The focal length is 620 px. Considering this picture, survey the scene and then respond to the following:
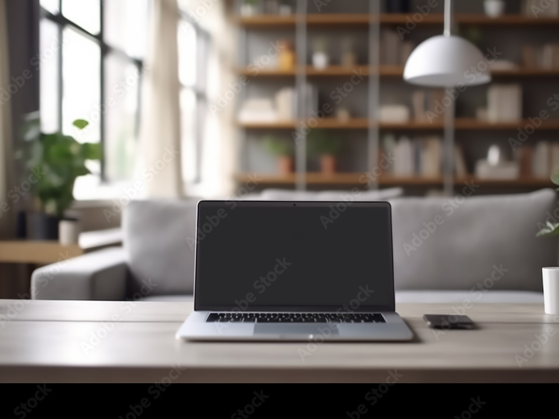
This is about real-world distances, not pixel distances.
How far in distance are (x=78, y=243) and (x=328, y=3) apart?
329cm

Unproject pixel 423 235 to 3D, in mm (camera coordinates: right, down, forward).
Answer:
(552, 99, 2361)

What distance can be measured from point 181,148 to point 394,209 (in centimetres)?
236

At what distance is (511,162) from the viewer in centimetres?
479

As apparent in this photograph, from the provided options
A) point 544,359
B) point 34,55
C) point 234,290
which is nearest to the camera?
point 544,359

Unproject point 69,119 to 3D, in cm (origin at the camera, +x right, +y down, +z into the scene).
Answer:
(-124, -53, 365)

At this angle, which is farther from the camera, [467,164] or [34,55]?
[467,164]

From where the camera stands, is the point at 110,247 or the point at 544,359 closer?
the point at 544,359

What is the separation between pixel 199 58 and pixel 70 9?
1.96m

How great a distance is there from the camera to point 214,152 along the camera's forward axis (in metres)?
5.45

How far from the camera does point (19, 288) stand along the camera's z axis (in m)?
2.98

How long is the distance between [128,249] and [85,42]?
1.95 m

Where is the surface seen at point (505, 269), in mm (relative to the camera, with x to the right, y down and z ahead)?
(863, 229, 2353)

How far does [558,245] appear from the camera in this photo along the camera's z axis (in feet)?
7.93

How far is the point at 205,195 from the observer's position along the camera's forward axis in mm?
5517

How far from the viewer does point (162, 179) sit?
14.1 feet

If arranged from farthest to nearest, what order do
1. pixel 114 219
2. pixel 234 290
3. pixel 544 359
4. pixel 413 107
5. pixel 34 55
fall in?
pixel 413 107
pixel 114 219
pixel 34 55
pixel 234 290
pixel 544 359

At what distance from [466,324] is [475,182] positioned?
159 inches

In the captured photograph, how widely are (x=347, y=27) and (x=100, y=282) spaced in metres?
3.64

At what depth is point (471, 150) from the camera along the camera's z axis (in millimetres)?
5047

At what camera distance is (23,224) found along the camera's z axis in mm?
2958

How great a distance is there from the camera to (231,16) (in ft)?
18.0
